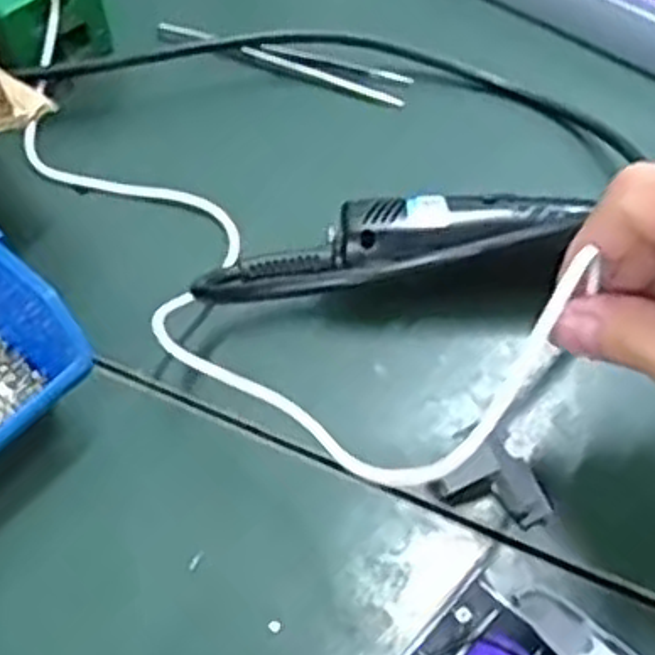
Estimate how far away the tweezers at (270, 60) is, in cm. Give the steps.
Edges: (156, 34), (405, 90)
True span parallel to the image plane: about 12.5 cm
Span in pixels = sqrt((405 - 156)^2 + (90 - 34)^2) = 255 px
Focal length: about 1010 px
Depth = focal length * true span / span in pixels = 1010 * 12.5 / 255 = 49.5 cm
